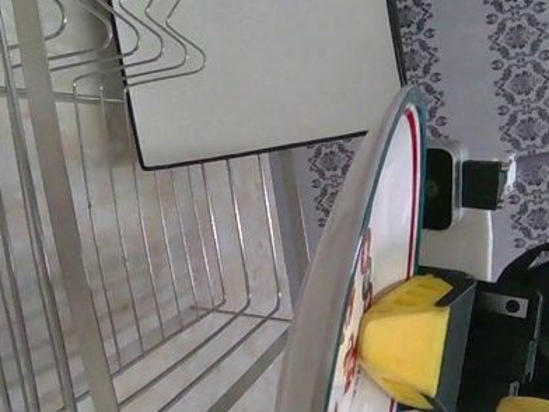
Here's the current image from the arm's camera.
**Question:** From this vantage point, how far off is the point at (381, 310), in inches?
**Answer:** Approximately 8.2 inches.

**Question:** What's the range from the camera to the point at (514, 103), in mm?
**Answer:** That's 738 millimeters.

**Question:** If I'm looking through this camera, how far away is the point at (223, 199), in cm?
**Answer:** Depth: 63.0 centimeters.

